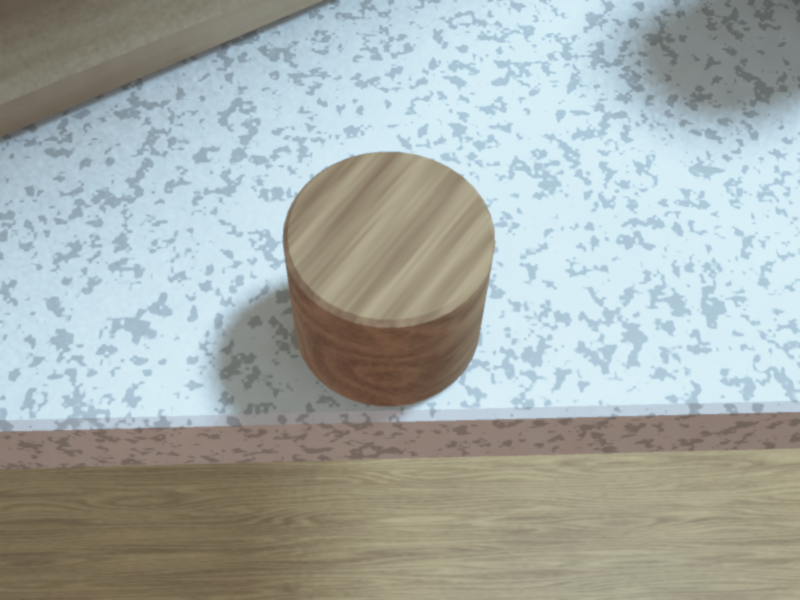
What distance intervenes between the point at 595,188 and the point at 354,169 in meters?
0.08

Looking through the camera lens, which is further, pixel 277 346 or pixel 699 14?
pixel 699 14

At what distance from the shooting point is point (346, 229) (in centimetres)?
22.0

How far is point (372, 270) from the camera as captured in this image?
21.5cm

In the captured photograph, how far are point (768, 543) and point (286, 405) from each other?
1.08 metres

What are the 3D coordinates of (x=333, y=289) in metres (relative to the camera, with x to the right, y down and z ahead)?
(-0.014, -0.002, 0.213)

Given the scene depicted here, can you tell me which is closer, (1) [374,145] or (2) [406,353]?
(2) [406,353]

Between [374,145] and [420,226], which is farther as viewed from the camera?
[374,145]

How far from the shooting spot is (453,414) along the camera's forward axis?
244mm

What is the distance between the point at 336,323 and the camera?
0.21 meters

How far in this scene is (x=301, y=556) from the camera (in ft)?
3.85

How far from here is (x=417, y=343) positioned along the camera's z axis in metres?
0.22

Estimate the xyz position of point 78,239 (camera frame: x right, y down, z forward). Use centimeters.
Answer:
(-8.3, -1.6, 26.6)

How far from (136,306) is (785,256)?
0.543 ft

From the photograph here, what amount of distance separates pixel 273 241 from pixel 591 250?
8.2 cm

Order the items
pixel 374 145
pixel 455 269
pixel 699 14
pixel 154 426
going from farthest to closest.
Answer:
pixel 699 14, pixel 374 145, pixel 154 426, pixel 455 269

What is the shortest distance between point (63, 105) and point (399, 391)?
12.7 cm

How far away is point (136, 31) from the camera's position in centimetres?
28.5

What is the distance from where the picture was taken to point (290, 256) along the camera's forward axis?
8.53 inches

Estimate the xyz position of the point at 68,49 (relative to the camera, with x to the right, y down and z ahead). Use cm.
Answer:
(-9.0, -6.8, 28.1)

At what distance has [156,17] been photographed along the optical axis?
0.944 ft

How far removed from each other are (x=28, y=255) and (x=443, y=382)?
11.1 centimetres

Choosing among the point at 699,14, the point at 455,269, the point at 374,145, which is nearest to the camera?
the point at 455,269
